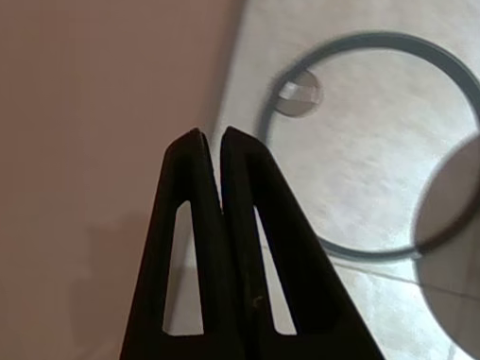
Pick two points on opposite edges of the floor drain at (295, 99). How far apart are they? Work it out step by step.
Actual size ≈ 5.9 cm
Opposite edges: (282, 114), (316, 79)
Apparent size = √((316 − 282)² + (114 − 79)²) = 49 px
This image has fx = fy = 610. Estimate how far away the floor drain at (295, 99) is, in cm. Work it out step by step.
Depth = focal length × actual size / apparent size = 610 × 5.9 / 49 = 73.4 cm
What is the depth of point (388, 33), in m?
0.723
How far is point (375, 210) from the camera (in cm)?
69.0
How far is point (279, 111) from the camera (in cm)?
73.3
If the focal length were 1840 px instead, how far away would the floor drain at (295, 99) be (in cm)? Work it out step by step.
Depth = focal length × actual size / apparent size = 1840 × 5.9 / 49 = 221.6 cm
